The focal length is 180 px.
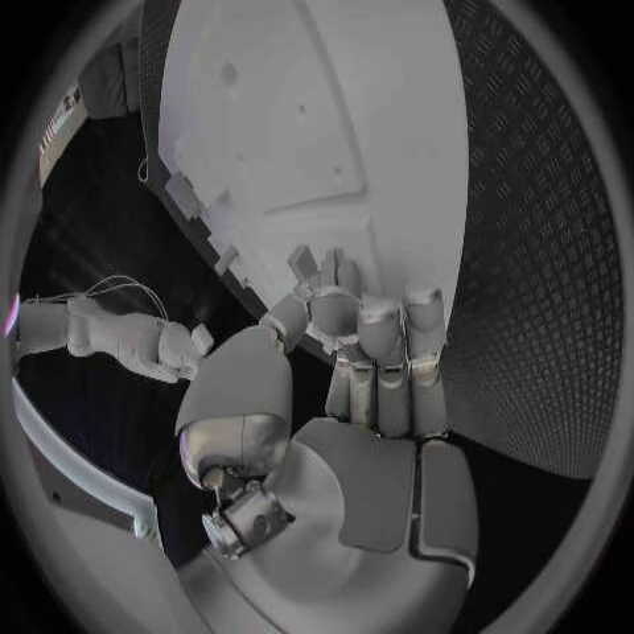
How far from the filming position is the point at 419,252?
3.63 inches

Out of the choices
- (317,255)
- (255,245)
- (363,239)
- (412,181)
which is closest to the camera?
(412,181)

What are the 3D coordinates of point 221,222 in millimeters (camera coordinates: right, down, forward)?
(-144, -112, 229)

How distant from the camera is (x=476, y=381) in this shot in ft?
0.438

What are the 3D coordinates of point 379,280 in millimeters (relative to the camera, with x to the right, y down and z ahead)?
(43, -21, 122)

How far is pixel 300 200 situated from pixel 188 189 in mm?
213

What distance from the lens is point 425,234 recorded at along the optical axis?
0.082 metres

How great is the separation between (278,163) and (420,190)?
84 millimetres

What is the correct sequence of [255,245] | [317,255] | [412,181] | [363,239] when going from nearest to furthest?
[412,181] → [363,239] → [317,255] → [255,245]

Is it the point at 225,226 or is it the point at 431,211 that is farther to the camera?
the point at 225,226

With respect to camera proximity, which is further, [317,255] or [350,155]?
[317,255]

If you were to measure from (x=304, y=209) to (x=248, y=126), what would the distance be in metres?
0.062

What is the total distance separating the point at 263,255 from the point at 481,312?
0.749 feet

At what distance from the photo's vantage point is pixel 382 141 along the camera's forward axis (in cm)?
6.4

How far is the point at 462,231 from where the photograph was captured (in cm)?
6.7

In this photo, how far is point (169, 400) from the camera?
112.1cm

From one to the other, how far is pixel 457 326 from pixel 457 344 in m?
0.020

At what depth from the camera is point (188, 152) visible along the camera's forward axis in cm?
11.8

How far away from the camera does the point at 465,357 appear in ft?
0.412

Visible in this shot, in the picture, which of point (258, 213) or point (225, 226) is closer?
point (258, 213)

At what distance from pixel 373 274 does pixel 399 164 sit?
0.203 ft

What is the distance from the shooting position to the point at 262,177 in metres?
0.113

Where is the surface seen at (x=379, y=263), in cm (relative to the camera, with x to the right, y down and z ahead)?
(4.1, -2.9, 11.6)
